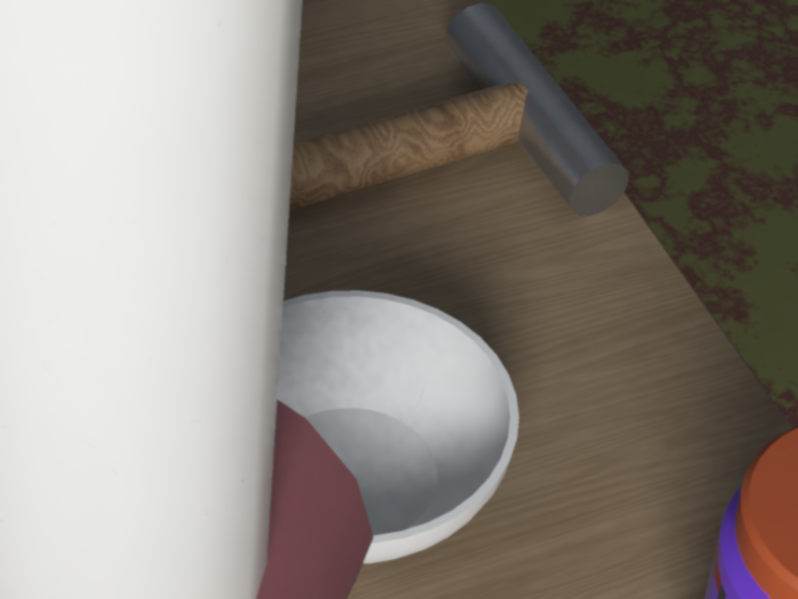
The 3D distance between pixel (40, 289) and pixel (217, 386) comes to 51 mm.
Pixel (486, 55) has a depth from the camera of 857 mm.
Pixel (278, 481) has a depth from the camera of 512 mm.
